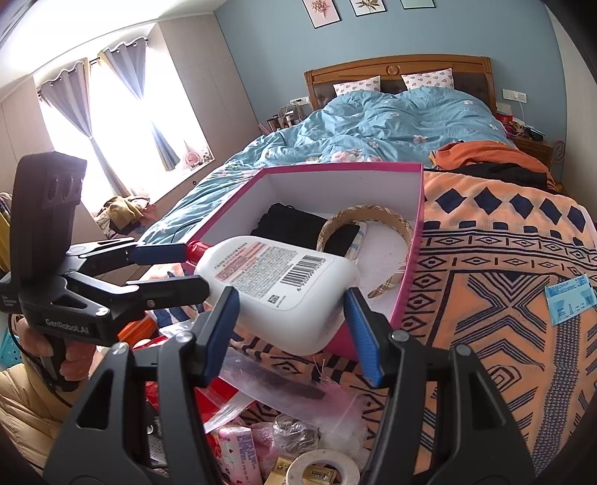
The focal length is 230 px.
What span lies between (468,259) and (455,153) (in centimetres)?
56.1

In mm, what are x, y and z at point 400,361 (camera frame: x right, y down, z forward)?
(36, 42, 61)

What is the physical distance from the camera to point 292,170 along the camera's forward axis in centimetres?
39.9

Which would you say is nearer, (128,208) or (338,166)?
(338,166)

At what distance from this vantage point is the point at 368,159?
2.534ft

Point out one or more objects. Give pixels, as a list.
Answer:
- box [406,283]
- blue card [571,298]
- tape roll [320,466]

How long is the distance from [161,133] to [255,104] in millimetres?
1235

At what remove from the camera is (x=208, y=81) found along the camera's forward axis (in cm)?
209.0

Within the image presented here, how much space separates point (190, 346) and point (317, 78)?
7.937 feet

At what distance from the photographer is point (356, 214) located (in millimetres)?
351

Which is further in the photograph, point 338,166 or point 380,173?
point 338,166

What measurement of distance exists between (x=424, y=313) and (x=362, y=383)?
10.9 centimetres

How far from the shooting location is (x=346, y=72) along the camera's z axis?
1671mm

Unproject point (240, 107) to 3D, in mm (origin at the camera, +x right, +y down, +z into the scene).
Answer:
(-611, -1595, 2529)

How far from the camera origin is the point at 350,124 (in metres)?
1.273

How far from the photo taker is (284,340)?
0.106 m

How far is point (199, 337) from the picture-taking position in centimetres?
7.6

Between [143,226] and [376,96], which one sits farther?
[143,226]
